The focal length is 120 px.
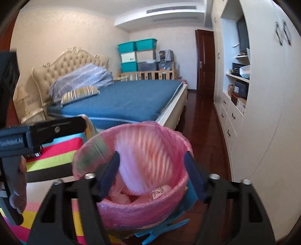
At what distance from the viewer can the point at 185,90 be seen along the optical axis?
199.9 centimetres

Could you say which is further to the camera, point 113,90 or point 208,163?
point 113,90

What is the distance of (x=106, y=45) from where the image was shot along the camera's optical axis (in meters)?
2.604

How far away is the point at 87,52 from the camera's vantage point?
6.615ft

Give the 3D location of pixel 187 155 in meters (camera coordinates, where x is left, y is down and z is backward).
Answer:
(-0.037, 0.031, -0.109)

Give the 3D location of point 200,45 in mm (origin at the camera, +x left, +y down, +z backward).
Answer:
(-1483, -2414, -2691)

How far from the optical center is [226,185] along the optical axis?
0.208ft

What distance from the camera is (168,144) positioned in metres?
0.279

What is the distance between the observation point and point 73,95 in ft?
3.941

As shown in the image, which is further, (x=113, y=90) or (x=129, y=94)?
(x=113, y=90)

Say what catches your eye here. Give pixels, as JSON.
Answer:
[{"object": "pink foam net", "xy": [148, 162]}]

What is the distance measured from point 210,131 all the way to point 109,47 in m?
3.392

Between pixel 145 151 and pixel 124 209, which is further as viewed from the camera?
pixel 145 151

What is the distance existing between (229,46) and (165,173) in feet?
6.452

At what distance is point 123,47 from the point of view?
2937 millimetres

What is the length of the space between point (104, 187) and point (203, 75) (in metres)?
3.800

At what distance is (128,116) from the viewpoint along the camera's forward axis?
791mm

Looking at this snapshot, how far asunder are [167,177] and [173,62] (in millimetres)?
3256
